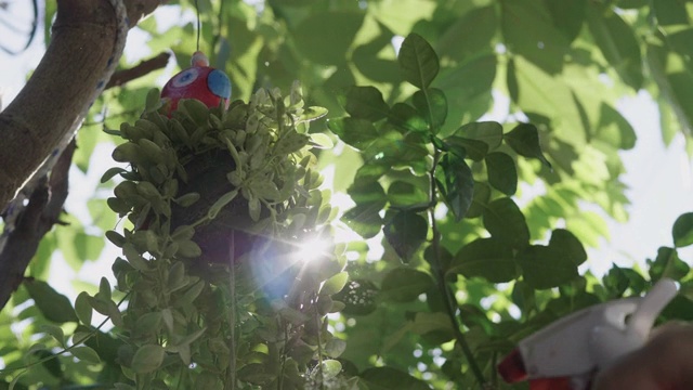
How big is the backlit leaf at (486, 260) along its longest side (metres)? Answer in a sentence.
Along its longest axis, the backlit leaf at (486, 260) measures 0.061 metres.
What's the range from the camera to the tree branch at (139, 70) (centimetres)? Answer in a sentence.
The distance from the camera to the tree branch at (139, 70) is 139.4 centimetres.
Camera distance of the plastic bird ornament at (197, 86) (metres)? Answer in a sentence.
The camera is separated from the plastic bird ornament at (197, 86) by 1.132 metres.
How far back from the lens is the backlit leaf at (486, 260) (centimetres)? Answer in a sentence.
The estimated depth of the backlit leaf at (486, 260) from the camera is 130.2 centimetres.
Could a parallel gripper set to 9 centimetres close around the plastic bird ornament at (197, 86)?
Yep
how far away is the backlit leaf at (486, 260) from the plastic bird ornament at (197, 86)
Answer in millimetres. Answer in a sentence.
Going straight from the plastic bird ornament at (197, 86) to the backlit leaf at (486, 260) covers 352 millimetres.
